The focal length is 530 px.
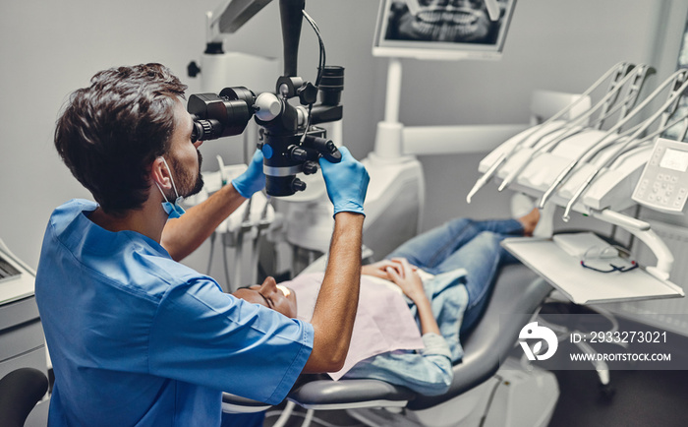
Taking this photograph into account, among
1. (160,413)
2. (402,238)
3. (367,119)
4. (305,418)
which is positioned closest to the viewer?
(160,413)

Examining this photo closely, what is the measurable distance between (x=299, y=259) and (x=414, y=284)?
0.59 metres

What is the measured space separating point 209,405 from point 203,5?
1516mm

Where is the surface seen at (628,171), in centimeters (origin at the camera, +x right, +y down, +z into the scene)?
(81, -12, 150)

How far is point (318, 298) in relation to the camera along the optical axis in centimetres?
99

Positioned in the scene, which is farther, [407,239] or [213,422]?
[407,239]

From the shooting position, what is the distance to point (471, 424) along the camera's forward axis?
1.68 meters

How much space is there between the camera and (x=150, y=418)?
2.95ft

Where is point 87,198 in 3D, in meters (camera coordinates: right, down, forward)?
(-0.89, -0.05, 1.83)

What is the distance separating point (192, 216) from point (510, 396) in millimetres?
1203

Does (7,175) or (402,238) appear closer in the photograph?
(7,175)

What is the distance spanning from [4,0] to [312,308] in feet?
4.11

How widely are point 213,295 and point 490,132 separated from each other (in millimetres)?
1793

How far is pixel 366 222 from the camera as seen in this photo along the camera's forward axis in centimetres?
209

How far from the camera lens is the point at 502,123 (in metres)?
2.80

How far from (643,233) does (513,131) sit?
3.21 ft

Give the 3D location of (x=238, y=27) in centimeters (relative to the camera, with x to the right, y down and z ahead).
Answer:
(-29, -52, 148)

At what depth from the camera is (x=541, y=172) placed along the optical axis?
63.8 inches

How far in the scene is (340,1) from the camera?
2314 millimetres

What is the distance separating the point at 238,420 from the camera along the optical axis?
124cm

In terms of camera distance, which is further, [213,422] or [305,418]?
[305,418]

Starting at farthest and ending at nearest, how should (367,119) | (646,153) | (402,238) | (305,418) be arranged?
(367,119), (402,238), (305,418), (646,153)

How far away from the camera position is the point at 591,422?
6.14 ft
